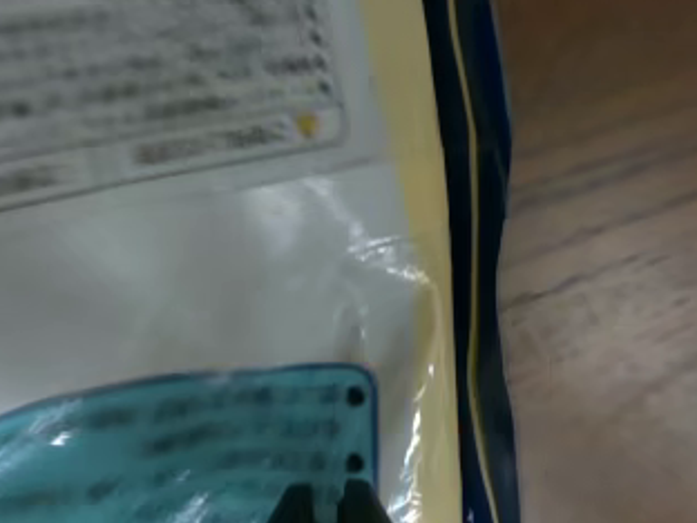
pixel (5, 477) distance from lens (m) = 0.124
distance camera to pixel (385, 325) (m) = 0.143
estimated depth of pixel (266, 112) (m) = 0.129
